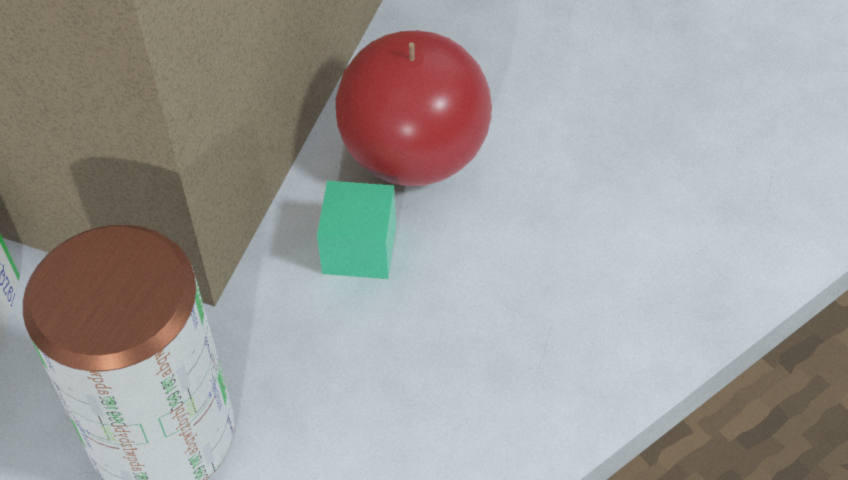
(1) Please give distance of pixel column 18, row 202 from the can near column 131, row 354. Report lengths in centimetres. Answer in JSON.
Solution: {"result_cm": 17.6}
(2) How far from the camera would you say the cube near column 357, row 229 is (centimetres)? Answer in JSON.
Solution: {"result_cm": 63.6}
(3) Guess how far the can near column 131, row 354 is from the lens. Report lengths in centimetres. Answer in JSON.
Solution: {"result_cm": 49.7}
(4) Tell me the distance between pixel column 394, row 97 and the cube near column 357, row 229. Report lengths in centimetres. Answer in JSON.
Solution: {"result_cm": 6.5}
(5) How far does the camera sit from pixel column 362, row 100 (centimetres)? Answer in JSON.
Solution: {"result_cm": 64.4}
